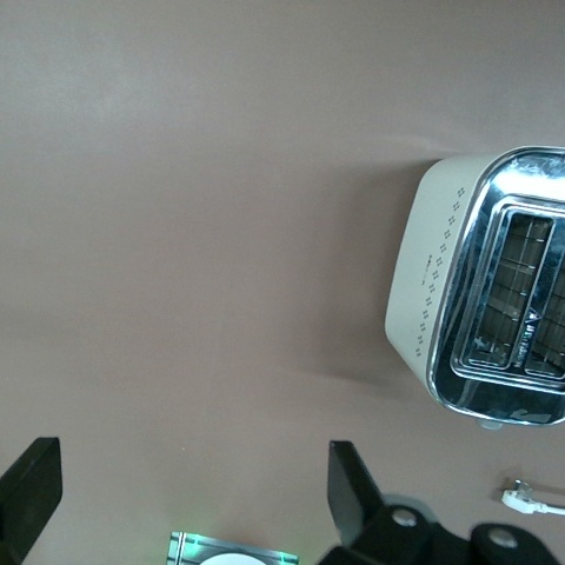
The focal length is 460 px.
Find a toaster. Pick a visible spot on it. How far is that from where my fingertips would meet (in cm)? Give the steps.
Where the fingertips would meet: pixel (198, 450), depth ~ 16.4 cm
Toaster: pixel (497, 318), depth ~ 42.6 cm
Forward = object depth - fingertip depth = 42.6 - 16.4 = 26.2 cm
Right of the fingertips ~ 26.4 cm
Down from the fingertips ~ -2.8 cm
Straight-line distance = sqrt(forward**2 + right**2 + down**2) = sqrt(26.2**2 + 26.4**2 + (-2.8)**2) = 37.3 cm
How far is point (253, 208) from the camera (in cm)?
57.6
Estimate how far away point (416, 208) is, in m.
0.54
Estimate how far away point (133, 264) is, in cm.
60.3
